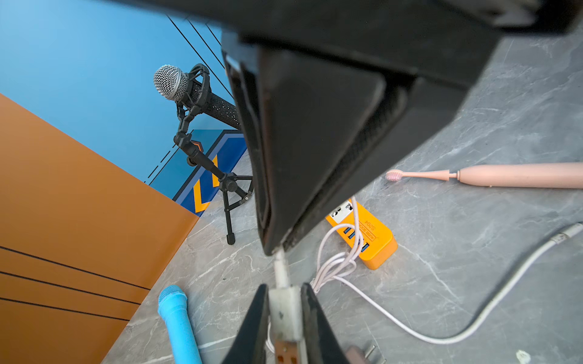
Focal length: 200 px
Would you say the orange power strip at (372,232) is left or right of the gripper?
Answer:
Right.
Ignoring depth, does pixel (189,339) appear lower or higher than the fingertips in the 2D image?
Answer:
Lower.
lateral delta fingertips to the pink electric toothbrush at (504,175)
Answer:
Right: 9.6 inches.
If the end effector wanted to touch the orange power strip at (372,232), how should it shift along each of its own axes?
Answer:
Right: 4.3 inches; down: 3.4 inches; forward: 5.4 inches.
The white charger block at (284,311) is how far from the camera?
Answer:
3.2 inches.
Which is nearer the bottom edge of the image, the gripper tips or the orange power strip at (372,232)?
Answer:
The gripper tips.
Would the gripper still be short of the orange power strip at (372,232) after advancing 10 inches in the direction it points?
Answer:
No.
